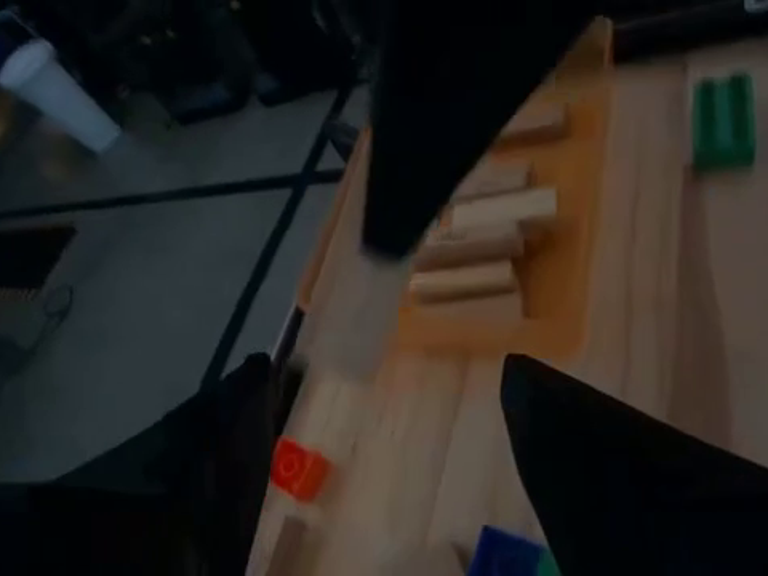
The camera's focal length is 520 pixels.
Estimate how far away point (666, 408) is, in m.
0.275
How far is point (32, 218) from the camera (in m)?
3.154
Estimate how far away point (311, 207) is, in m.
1.900
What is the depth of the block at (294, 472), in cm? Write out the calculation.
Physical size ≈ 2.9 cm
Edges: (286, 492), (305, 450)
Size in pixels = √((305 − 286)² + (492 − 450)²) = 46 px
Depth = focal length × physical size ÷ size in pixels = 520 × 2.9 ÷ 46 = 32.8 cm
